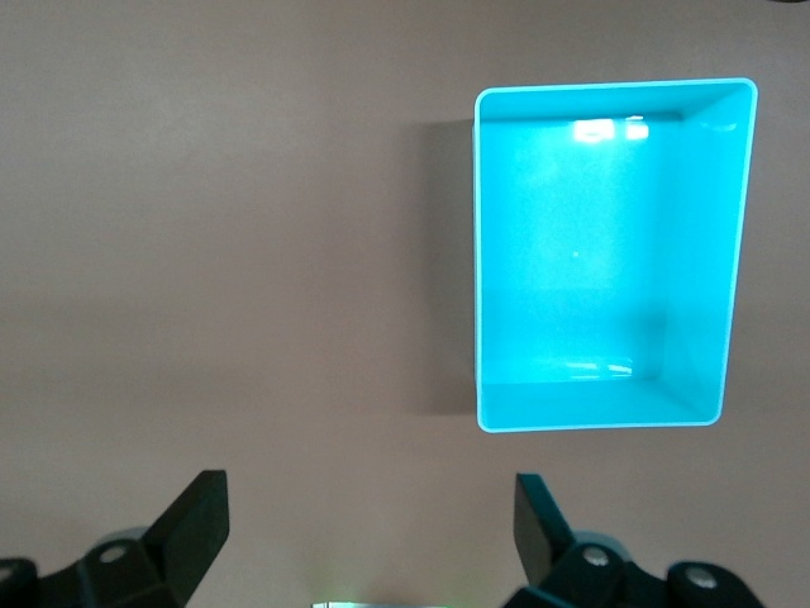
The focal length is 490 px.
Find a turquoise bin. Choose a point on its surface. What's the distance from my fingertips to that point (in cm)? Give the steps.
Where the fingertips would meet: at (375, 484), depth ≈ 16.4 cm
Turquoise bin: at (611, 184), depth ≈ 52.9 cm
Forward = object depth - fingertip depth = 52.9 - 16.4 = 36.5 cm
Right of the fingertips ≈ 23.2 cm
Down from the fingertips ≈ -19.2 cm
Distance = sqrt(forward^2 + right^2 + down^2) = sqrt(36.5^2 + 23.2^2 + (-19.2)^2) = 47.3 cm
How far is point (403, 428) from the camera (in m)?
0.596
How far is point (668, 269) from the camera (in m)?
0.545
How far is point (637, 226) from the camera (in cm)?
53.8
